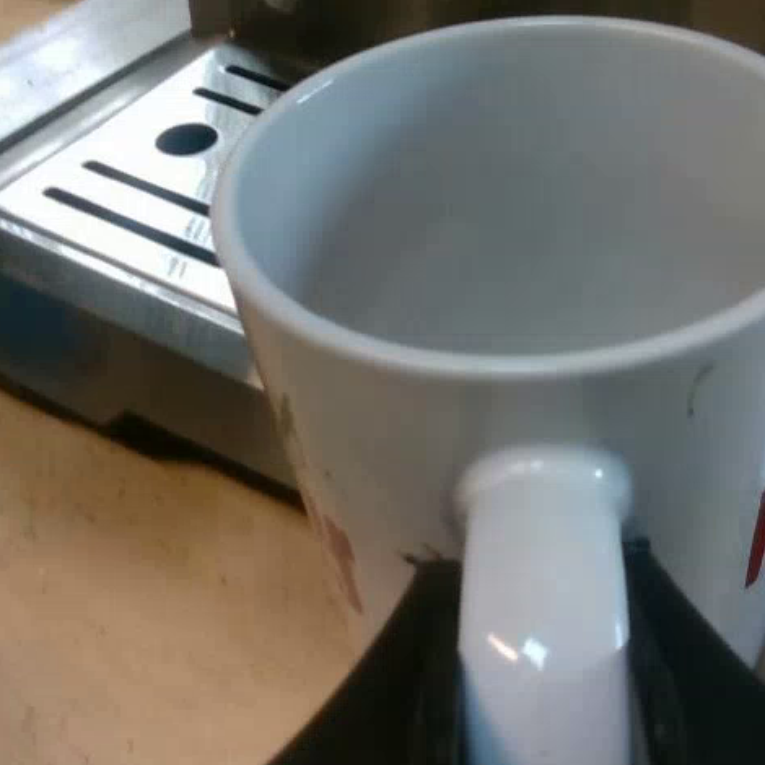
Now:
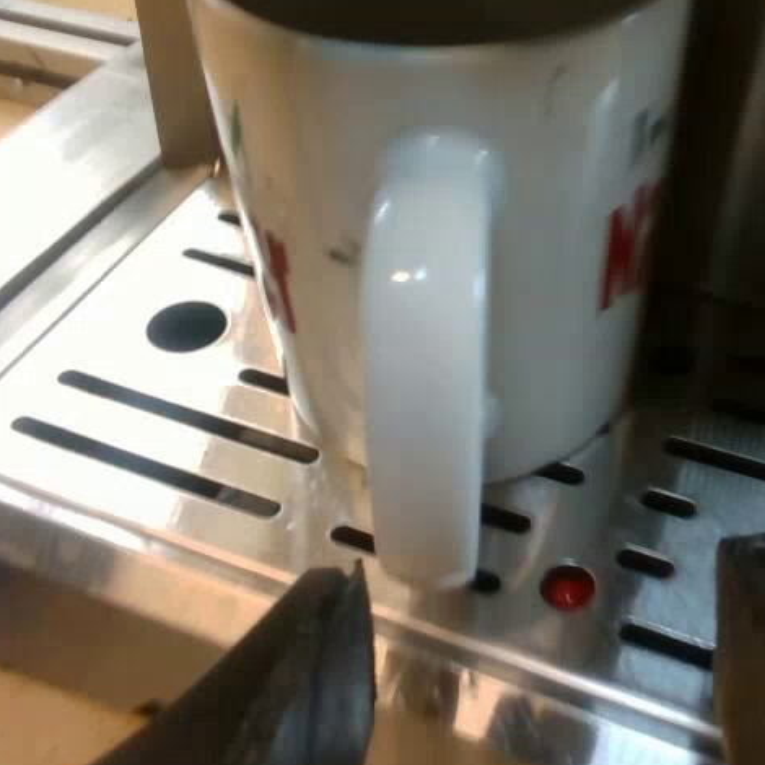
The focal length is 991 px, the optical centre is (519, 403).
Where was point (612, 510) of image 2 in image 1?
hidden
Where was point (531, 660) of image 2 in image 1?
hidden
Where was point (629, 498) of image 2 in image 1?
hidden
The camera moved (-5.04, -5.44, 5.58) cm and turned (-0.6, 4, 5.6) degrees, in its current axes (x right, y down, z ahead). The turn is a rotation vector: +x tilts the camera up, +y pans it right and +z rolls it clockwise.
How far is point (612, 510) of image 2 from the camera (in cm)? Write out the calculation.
Same point in image 1: hidden, so can't triangulate
Estimated depth ≈ 21.3 cm
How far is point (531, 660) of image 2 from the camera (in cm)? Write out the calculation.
Same point in image 1: hidden, so can't triangulate
Estimated depth ≈ 18.8 cm
